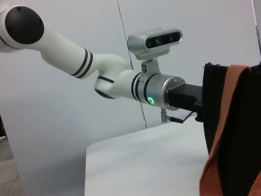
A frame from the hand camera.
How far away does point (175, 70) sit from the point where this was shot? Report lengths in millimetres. I'd estimate 890 millimetres.
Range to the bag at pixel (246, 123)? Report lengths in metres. The bag at pixel (246, 123) sits about 0.264 metres away.
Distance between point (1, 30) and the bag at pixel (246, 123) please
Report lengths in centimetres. Roughly 39.5 centimetres in a straight line.
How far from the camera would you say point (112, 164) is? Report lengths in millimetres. It's 655 millimetres away.
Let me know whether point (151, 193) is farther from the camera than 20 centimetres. Yes
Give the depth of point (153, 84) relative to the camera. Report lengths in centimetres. I'd estimate 52.4 centimetres.
